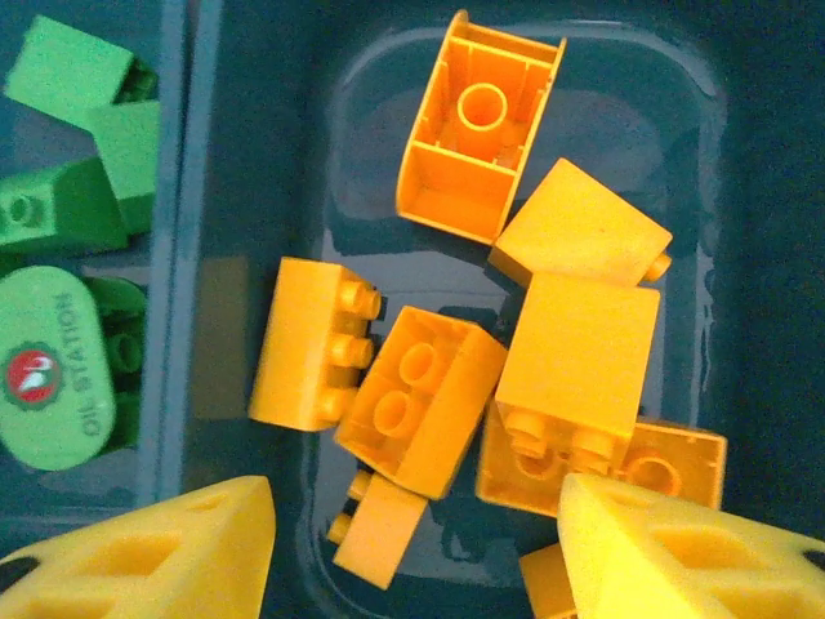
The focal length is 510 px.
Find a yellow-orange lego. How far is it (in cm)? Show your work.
Position in the image: (494, 78)
Edges: (440, 228), (507, 34)
Size in pixels = sqrt((507 - 440)**2 + (228 - 34)**2) = 205 px
True size ~ 5.7 cm
Distance = focal length * true size / size in pixels = 510 * 5.7 / 205 = 14.2 cm
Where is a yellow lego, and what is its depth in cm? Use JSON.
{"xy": [574, 228], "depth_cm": 14.1}
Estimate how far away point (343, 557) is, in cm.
15.9
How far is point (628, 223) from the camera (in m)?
0.139
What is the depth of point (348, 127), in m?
0.179
